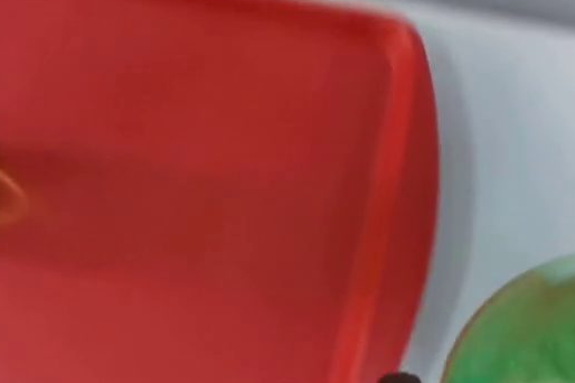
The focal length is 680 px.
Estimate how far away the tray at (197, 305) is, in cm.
37.4
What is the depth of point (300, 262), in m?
0.36
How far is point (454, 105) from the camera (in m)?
0.38
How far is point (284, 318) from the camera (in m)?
0.36
